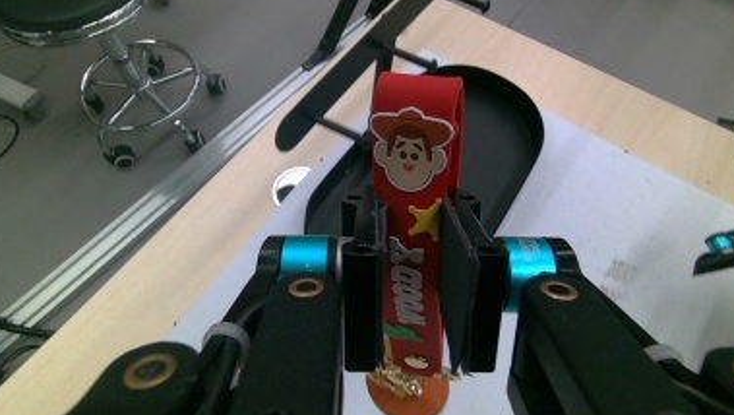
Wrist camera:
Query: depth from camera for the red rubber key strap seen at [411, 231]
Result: 109 millimeters
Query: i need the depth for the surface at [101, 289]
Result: 382 millimeters
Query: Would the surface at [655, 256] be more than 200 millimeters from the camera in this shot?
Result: yes
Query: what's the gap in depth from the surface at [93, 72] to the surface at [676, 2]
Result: 332 millimeters
